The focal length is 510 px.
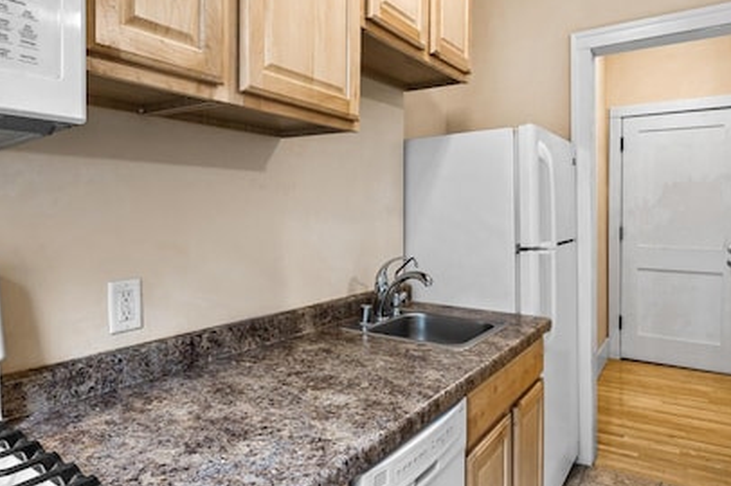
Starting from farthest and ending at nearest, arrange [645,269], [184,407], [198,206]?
[645,269] > [198,206] > [184,407]

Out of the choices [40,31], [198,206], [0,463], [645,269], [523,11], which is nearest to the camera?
[40,31]

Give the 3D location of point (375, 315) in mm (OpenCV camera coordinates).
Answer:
(43, 280, 1990)

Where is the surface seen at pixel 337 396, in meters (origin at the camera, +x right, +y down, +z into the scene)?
(-0.06, 0.34, 1.16)

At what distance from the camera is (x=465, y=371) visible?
1322 millimetres

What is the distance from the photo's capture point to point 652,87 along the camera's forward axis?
3968mm

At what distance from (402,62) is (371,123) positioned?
1.13ft

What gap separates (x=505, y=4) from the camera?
2773mm

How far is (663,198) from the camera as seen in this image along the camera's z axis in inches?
157

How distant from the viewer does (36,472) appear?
855mm

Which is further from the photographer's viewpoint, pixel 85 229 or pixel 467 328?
pixel 467 328

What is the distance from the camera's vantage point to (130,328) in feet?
4.11

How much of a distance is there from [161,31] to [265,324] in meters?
0.91

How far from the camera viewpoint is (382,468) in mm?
967

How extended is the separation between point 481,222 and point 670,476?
1.62 meters

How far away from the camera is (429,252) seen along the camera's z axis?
2.26 m

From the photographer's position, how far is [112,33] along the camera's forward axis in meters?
0.89

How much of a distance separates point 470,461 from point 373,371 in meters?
0.35

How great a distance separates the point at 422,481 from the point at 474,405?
31cm

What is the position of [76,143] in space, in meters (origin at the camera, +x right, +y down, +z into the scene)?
(-0.64, -0.23, 1.16)

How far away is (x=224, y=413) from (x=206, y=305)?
42 cm

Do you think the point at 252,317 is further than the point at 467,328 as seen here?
No

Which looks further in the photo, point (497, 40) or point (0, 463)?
point (497, 40)
